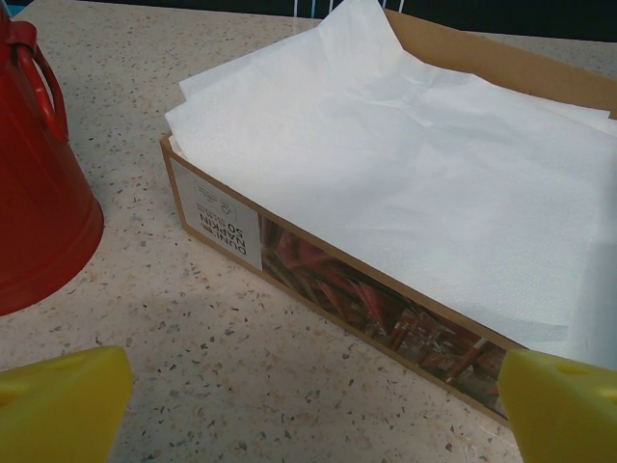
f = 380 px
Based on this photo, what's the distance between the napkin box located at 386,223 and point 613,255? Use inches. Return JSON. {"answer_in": 4}
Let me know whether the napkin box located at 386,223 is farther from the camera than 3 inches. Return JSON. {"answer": true}
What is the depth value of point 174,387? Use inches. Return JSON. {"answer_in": 6}
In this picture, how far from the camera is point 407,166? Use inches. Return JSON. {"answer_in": 8}
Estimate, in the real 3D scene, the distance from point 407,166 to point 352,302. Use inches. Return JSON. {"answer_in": 4}
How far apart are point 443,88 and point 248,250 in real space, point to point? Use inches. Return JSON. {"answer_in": 7}
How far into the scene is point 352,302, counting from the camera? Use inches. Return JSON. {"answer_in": 6}
